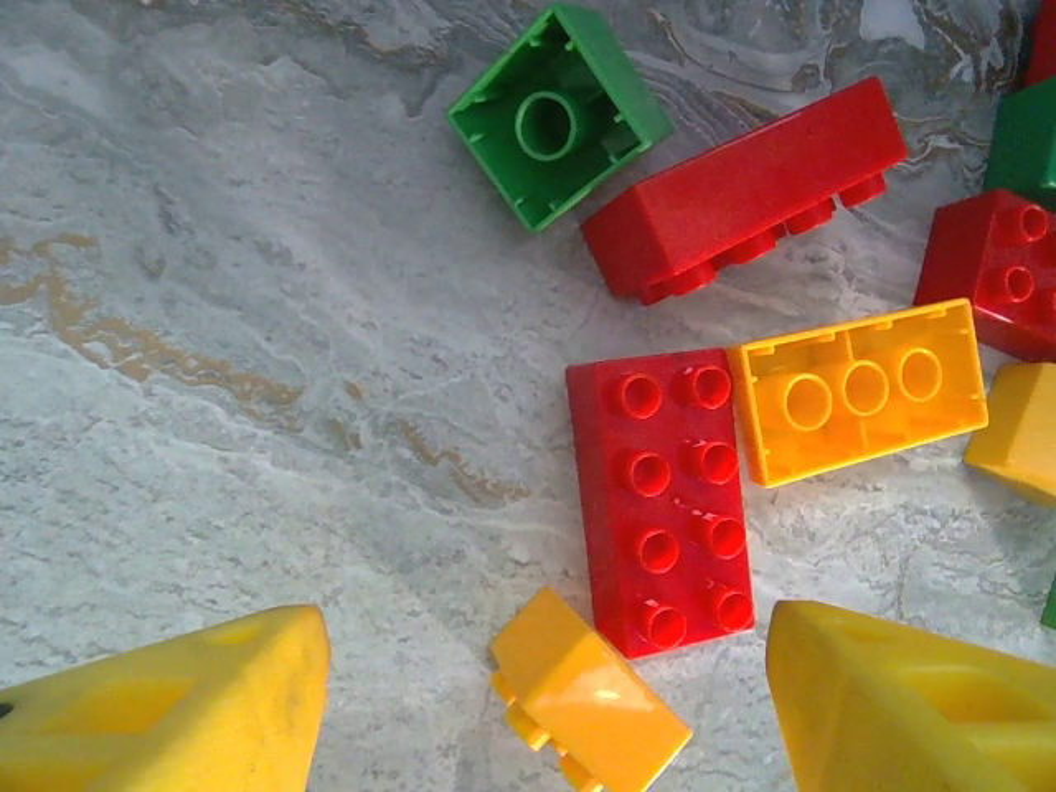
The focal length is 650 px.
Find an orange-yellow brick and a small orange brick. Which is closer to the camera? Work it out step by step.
Orange-yellow brick: pixel (858, 393), depth: about 15.1 cm
Small orange brick: pixel (586, 693), depth: about 12.0 cm
Compare the depths: 12.0 < 15.1
Closer: small orange brick
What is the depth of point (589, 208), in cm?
15.3
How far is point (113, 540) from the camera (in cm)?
12.8
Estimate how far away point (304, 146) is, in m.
0.137
